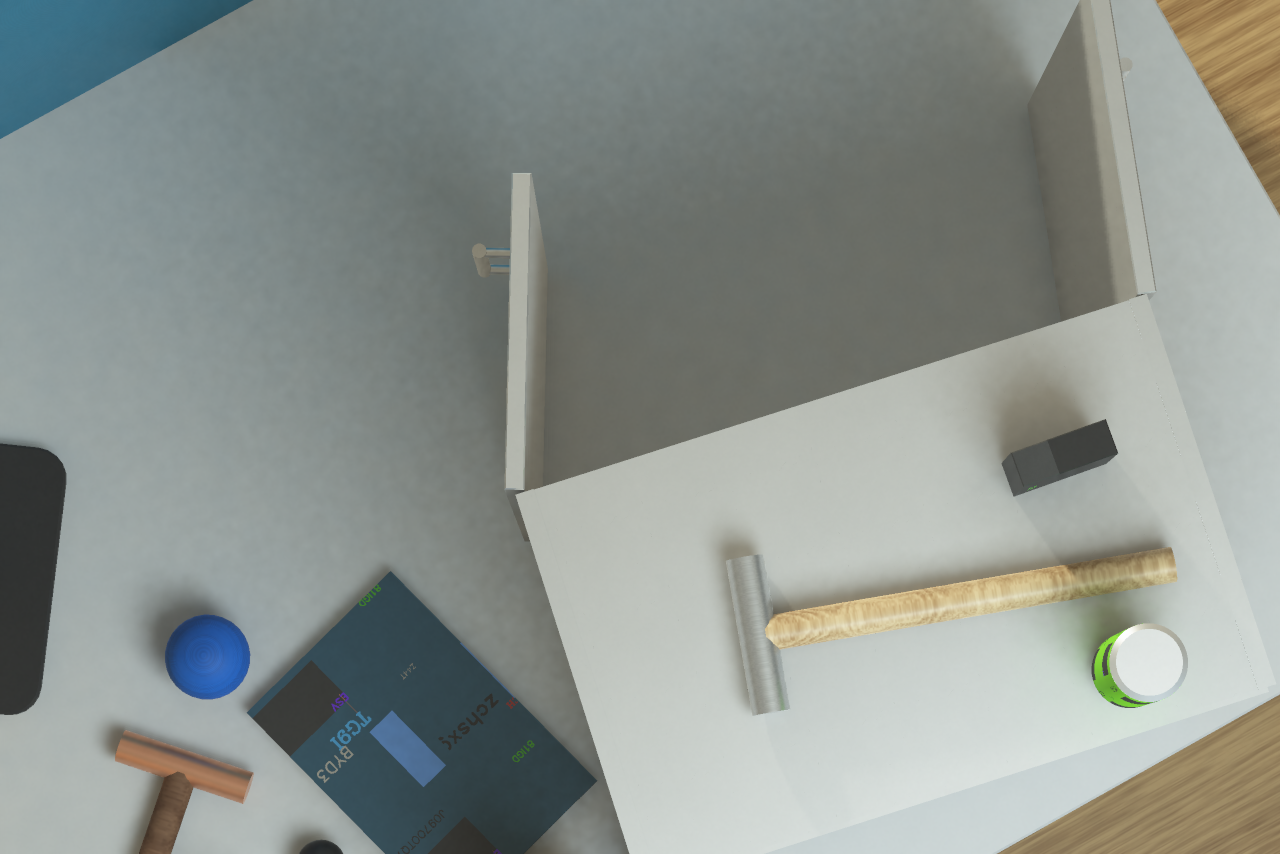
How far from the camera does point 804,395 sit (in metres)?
3.761

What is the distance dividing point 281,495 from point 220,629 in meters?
0.134

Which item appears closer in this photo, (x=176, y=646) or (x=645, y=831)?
(x=645, y=831)

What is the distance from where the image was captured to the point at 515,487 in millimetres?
3223

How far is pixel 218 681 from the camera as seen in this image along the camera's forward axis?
3680mm

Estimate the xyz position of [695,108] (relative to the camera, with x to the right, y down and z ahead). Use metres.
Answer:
(0.046, -0.263, 3.783)

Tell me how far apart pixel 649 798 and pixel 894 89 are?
0.819 metres

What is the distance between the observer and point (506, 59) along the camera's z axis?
378.8 cm

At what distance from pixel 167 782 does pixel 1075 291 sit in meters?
0.833

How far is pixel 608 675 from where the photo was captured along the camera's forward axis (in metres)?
3.210

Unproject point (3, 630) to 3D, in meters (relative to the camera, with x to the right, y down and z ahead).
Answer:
(-0.519, 0.166, 3.734)

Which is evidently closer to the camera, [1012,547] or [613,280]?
[1012,547]

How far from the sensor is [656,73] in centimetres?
378.6

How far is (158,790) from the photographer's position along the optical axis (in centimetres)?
373.1

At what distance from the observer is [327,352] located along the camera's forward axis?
3765mm

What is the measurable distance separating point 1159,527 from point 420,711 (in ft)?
2.489

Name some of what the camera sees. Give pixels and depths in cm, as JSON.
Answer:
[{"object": "book", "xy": [419, 735], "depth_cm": 372.1}, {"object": "box", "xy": [1059, 457], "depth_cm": 313.8}]
